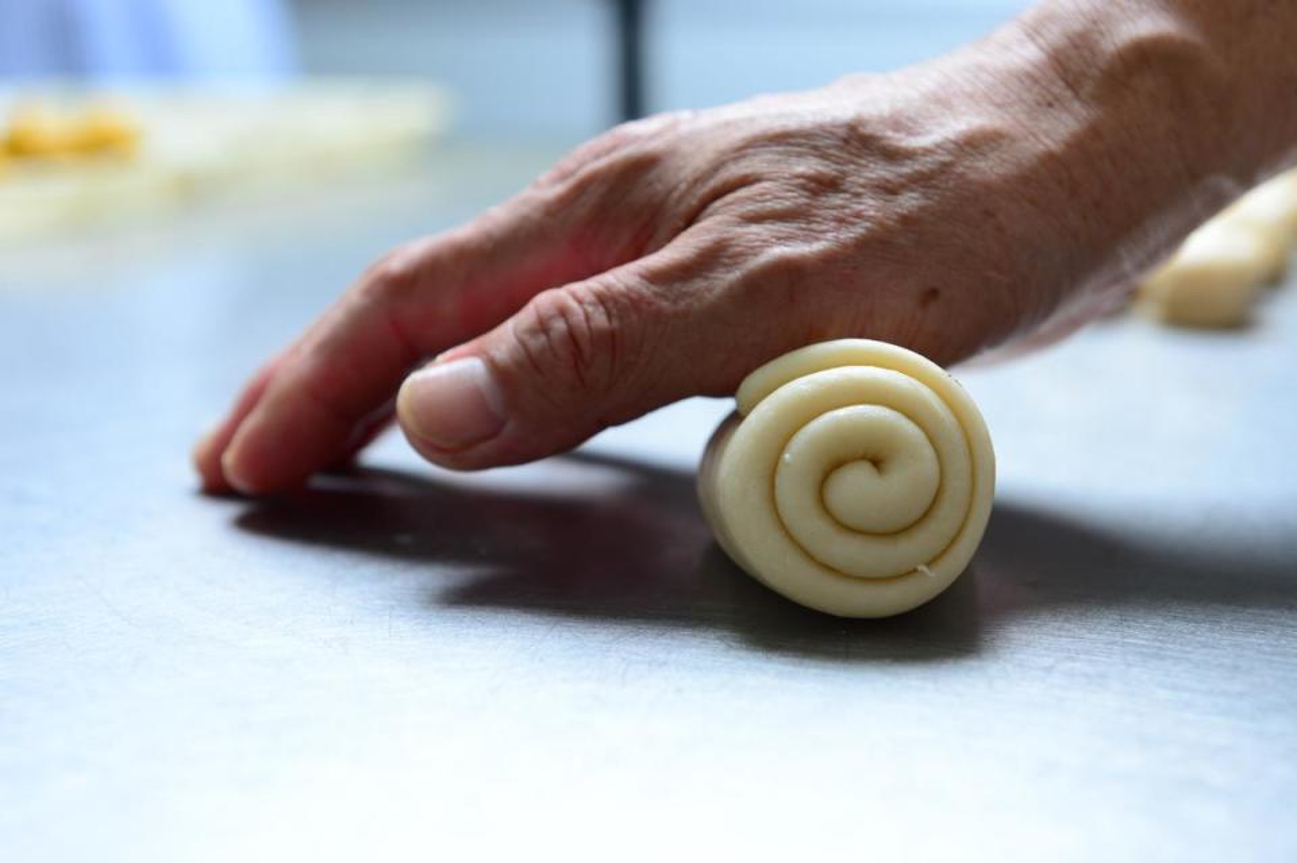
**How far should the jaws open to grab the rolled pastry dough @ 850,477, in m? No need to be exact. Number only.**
0.05

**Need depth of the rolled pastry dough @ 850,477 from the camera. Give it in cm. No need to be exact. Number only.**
39

